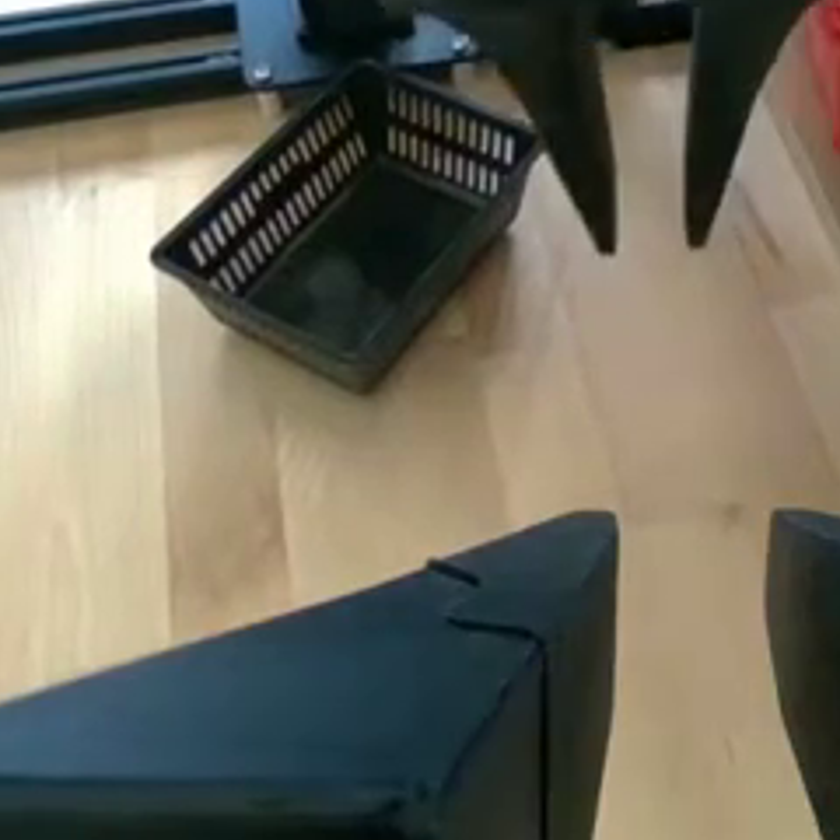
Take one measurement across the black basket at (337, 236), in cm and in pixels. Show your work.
Actual span ≈ 12.1 cm
Edge pixels: (271, 136), (453, 290)
Apparent span = √((453 − 271)² + (290 − 136)²) = 238 px
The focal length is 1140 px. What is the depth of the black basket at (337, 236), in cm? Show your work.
Depth = focal length × actual span / apparent span = 1140 × 12.1 / 238 = 58.0 cm
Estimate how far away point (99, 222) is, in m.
0.608
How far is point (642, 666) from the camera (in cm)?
45.6
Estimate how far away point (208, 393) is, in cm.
53.7
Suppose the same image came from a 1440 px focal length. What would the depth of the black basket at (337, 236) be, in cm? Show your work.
Depth = focal length × actual span / apparent span = 1440 × 12.1 / 238 = 73.2 cm
